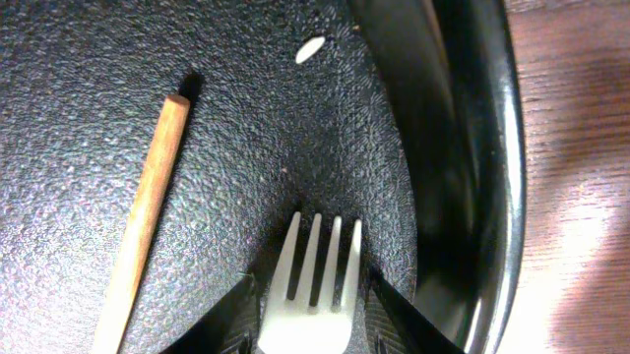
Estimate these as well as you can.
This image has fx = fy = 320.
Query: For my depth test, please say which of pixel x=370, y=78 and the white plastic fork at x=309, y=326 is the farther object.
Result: The white plastic fork at x=309, y=326.
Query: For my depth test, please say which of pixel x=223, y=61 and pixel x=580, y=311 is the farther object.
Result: Pixel x=580, y=311.
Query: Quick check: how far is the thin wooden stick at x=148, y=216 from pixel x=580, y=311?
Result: It's about 137 millimeters.
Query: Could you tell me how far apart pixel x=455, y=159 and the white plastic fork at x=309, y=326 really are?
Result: 59 millimeters
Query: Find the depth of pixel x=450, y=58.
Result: 62 millimeters from the camera.
